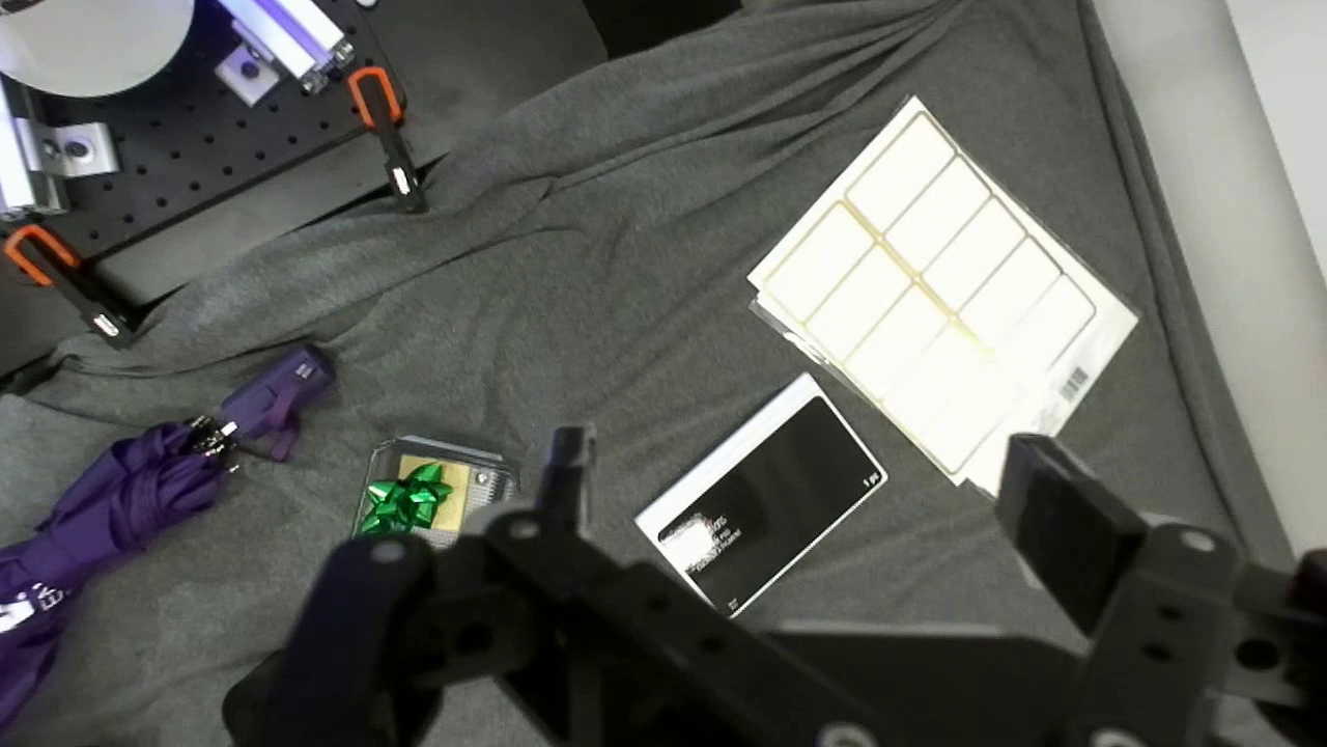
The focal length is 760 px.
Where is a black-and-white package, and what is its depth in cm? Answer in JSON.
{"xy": [772, 499], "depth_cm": 66.8}
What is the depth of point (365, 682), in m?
0.083
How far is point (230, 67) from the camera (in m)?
0.547
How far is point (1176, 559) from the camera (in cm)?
11.0
